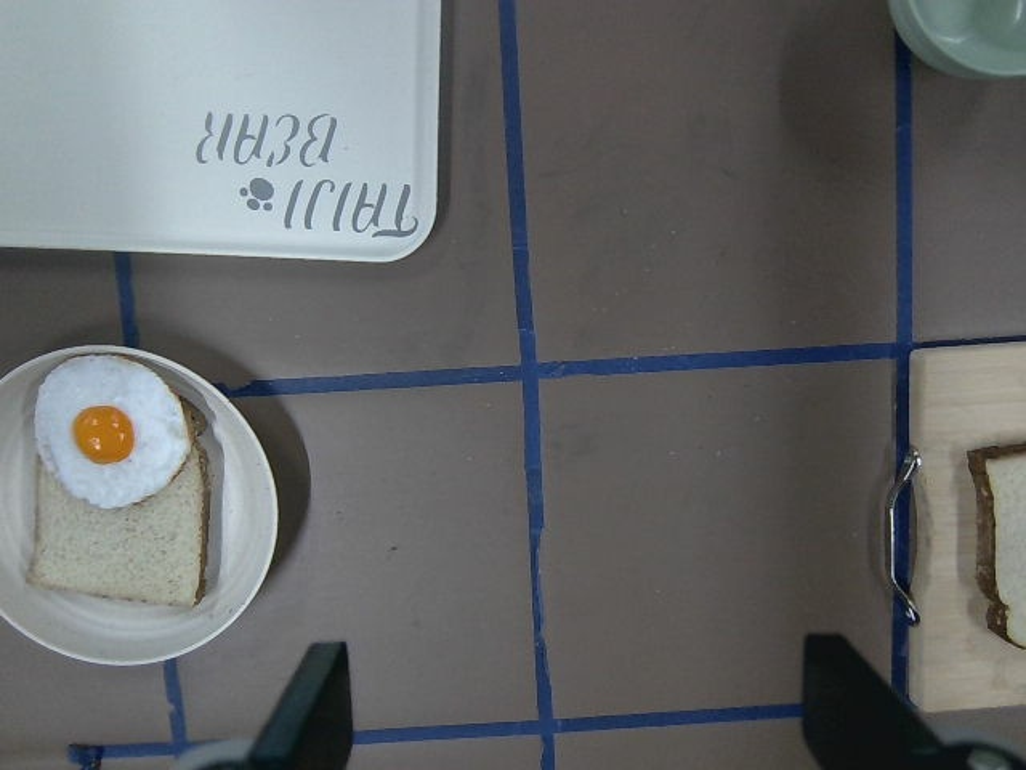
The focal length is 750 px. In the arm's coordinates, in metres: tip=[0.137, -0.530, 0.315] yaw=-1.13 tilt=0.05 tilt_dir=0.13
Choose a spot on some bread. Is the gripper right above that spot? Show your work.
Bread: pixel (996, 466)
Going straight down, the gripper lands at: (529, 446)
Offset right in the picture ~ 0.282 m
Offset up in the picture ~ -0.017 m
Picture right, in the arm's axes = (cos(yaw), sin(yaw)) = (cos(-1.13), sin(-1.13)) = (0.427, -0.904)
Picture up, in the arm's axes = (-sin(yaw), cos(yaw)) = (0.904, 0.427)
Move = offset right * picture right + offset up * picture up = 0.282 * (0.427, -0.904) + (-0.017) * (0.904, 0.427) = (0.105, -0.262) m
Target = tip + move = (0.137, -0.530) + (0.105, -0.262) = (0.242, -0.792) m
Length of the move = sqrt(0.105**2 + (-0.262)**2) = 0.282 m
Lined up (within 0.02 m)? 0.282 >= 0.02, so no
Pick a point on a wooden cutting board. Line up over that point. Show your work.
Wooden cutting board: pixel (967, 389)
Going straight down, the gripper lands at: (529, 446)
Offset right in the picture ~ 0.270 m
Offset up in the picture ~ 0.030 m
Picture right, in the arm's axes = (cos(yaw), sin(yaw)) = (cos(-1.13), sin(-1.13)) = (0.427, -0.904)
Picture up, in the arm's axes = (-sin(yaw), cos(yaw)) = (0.904, 0.427)
Move = offset right * picture right + offset up * picture up = 0.270 * (0.427, -0.904) + 0.030 * (0.904, 0.427) = (0.142, -0.231) m
Target = tip + move = (0.137, -0.530) + (0.142, -0.231) = (0.279, -0.761) m
Length of the move = sqrt(0.142**2 + (-0.231)**2) = 0.271 m
Lined up to begin with (within 0.02 m)? 0.271 >= 0.02, so no
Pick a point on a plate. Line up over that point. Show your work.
Plate: pixel (93, 629)
Going straight down, the gripper lands at: (529, 446)
Offset right in the picture ~ -0.280 m
Offset up in the picture ~ -0.109 m
Picture right, in the arm's axes = (cos(yaw), sin(yaw)) = (cos(-1.13), sin(-1.13)) = (0.427, -0.904)
Picture up, in the arm's axes = (-sin(yaw), cos(yaw)) = (0.904, 0.427)
Move = offset right * picture right + offset up * picture up = -0.280 * (0.427, -0.904) + (-0.109) * (0.904, 0.427) = (-0.218, 0.207) m
Target = tip + move = (0.137, -0.530) + (-0.218, 0.207) = (-0.081, -0.323) m
Length of the move = sqrt((-0.218)**2 + 0.207**2) = 0.301 m
Lined up to begin with (within 0.02 m)? 0.301 >= 0.02, so no
